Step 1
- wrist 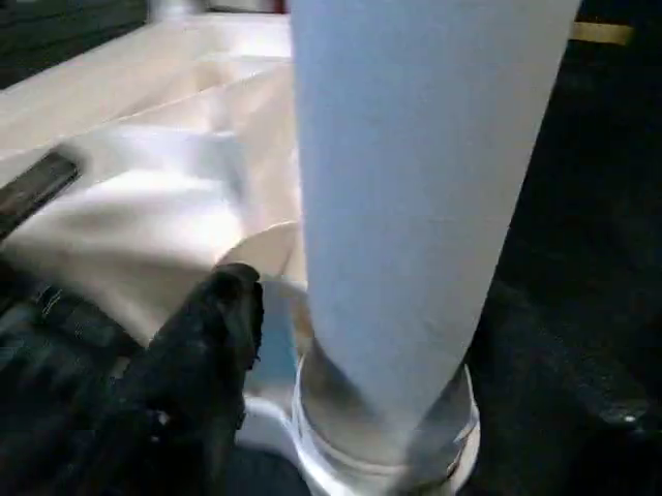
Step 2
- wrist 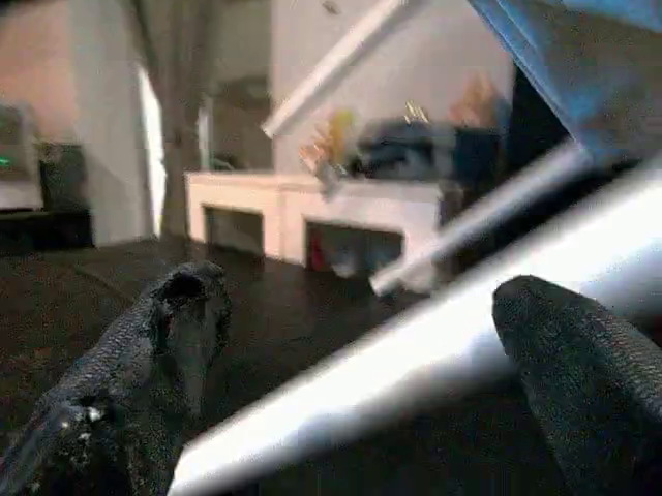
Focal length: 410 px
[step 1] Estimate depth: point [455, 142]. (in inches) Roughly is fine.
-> 2 inches
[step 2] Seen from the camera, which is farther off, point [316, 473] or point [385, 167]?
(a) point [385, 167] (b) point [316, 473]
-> (a) point [385, 167]
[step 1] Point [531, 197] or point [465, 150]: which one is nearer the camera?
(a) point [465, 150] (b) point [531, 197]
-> (a) point [465, 150]
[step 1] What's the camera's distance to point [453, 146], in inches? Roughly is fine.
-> 2 inches
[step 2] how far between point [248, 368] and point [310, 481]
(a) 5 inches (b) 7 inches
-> (b) 7 inches
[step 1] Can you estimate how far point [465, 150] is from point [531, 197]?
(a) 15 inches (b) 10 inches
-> (b) 10 inches
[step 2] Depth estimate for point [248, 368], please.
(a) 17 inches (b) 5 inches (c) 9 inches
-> (a) 17 inches
